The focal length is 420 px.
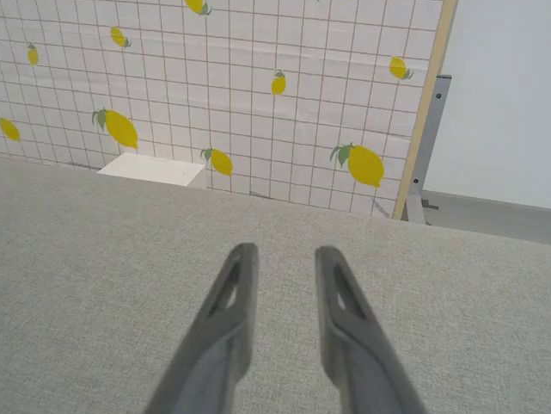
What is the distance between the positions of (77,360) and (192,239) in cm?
14.6

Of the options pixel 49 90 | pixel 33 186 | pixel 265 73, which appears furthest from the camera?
pixel 49 90

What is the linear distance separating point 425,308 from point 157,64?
0.805 metres

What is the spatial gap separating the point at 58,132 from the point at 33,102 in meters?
0.090

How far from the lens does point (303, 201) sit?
0.997 metres

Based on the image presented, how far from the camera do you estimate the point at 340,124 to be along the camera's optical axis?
89.2 centimetres

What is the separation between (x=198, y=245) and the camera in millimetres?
378

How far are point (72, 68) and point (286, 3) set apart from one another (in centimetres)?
52.1

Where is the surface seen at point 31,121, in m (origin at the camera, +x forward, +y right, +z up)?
(1.085, -0.626, 0.219)

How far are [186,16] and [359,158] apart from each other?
0.459m

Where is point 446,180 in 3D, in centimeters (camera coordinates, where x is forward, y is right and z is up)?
(108.2, 43.4, 6.7)

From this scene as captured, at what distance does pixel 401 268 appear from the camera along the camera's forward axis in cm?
37.0

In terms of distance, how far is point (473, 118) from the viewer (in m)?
0.991

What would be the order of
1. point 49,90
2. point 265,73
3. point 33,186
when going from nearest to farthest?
1. point 33,186
2. point 265,73
3. point 49,90

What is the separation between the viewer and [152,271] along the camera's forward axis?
34.3 cm

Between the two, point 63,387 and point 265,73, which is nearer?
point 63,387

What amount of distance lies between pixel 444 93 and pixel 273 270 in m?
0.790

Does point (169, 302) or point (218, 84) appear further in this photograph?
point (218, 84)

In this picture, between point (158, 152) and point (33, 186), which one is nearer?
point (33, 186)

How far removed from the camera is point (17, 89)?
41.15 inches

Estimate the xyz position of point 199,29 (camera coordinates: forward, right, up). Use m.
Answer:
(0.868, -0.152, 0.359)

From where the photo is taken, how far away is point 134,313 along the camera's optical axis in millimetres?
302

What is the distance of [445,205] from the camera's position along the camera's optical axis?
3.663ft
